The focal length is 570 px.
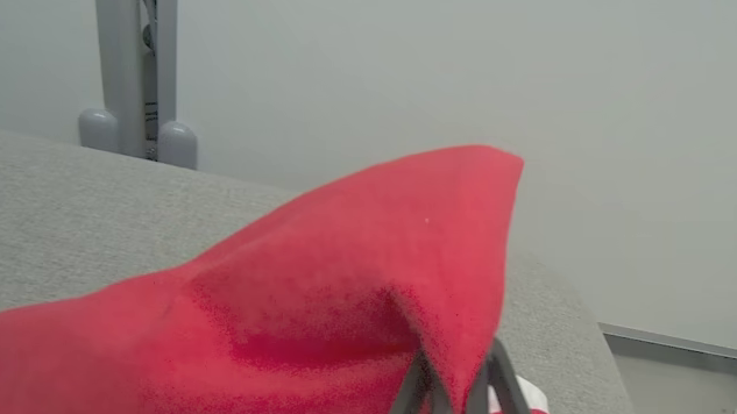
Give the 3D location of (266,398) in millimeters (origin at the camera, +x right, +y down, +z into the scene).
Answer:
(-22, 41, 123)

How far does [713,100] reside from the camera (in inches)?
24.87

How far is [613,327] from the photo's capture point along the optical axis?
0.834m

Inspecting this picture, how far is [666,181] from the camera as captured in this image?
0.690m

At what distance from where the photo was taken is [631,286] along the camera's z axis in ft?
2.592

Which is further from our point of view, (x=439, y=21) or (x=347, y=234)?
(x=439, y=21)

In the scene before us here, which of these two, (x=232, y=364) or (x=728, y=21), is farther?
(x=728, y=21)

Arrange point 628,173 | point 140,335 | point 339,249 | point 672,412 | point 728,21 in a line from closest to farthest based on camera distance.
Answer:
point 339,249 → point 140,335 → point 728,21 → point 628,173 → point 672,412

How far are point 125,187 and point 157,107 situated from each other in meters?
0.346

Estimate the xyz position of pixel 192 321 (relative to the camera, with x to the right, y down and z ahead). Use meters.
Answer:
(-0.042, 0.028, 0.143)

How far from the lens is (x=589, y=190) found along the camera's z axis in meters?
0.703

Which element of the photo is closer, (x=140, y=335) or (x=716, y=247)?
(x=140, y=335)

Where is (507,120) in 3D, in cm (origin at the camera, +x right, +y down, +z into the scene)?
(15.5, -9.7, 65.8)

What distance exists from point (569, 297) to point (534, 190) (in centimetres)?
31.5

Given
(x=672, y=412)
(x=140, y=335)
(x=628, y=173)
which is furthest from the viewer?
(x=672, y=412)

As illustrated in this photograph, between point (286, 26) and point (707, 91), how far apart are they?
458 mm

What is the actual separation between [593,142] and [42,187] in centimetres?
54.7

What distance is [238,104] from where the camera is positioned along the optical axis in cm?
66.9

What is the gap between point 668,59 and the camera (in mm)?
611

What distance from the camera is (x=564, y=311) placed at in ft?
1.263

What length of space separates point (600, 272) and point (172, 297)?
0.731 meters

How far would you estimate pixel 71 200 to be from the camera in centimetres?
34.6

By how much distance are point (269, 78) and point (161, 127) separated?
0.451 feet
